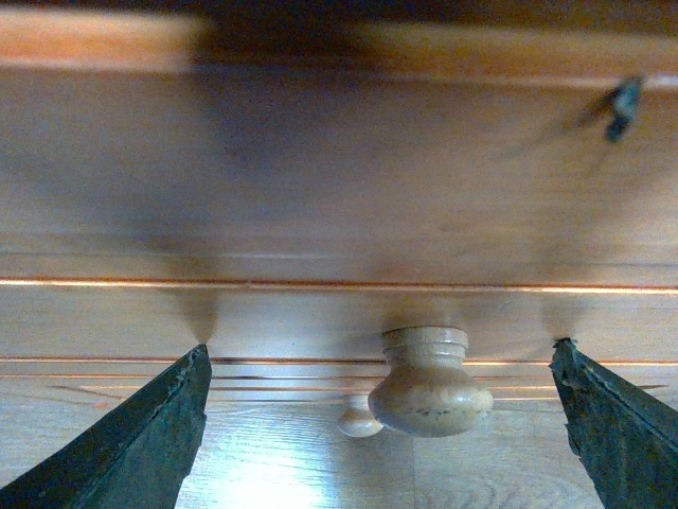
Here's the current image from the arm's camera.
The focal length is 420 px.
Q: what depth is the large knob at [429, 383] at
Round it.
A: The distance between the lens and the large knob at [429, 383] is 0.08 m.
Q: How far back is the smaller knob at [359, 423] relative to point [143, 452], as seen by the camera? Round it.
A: Subtracting the depth of point [143, 452] from that of the smaller knob at [359, 423] gives 0.15 m.
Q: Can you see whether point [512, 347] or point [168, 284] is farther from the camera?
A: Ranking point [512, 347] and point [168, 284] by depth, the farther comes out as point [512, 347].
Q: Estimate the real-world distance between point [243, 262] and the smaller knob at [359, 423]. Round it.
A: The Euclidean distance from point [243, 262] to the smaller knob at [359, 423] measures 0.18 m.
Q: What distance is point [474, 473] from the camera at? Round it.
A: The distance from the camera to point [474, 473] is 0.37 m.
